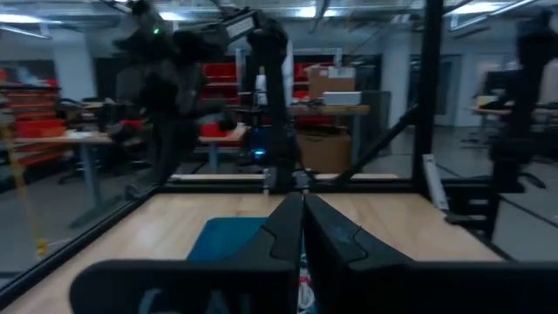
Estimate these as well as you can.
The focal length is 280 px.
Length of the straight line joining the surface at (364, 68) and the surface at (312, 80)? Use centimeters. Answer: 239 centimeters.
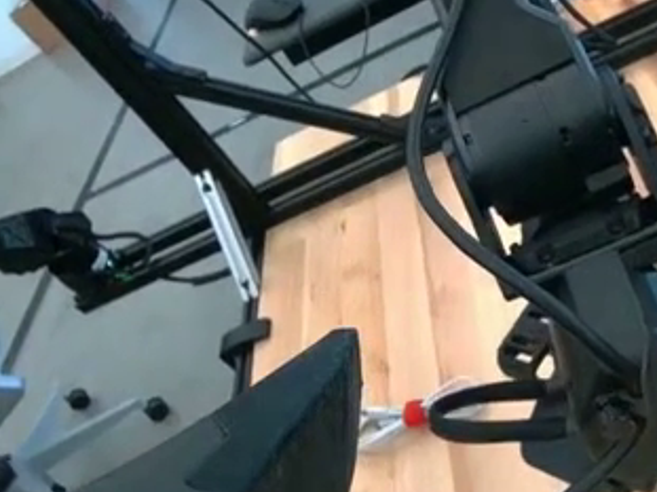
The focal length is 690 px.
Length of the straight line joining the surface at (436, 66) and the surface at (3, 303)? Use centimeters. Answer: 318 centimeters.
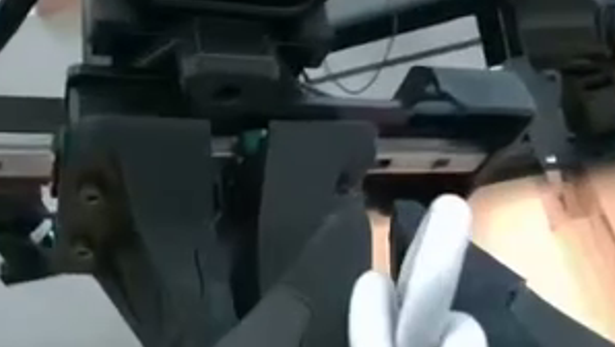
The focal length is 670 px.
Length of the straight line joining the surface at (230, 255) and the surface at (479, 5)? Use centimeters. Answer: 81 centimeters.
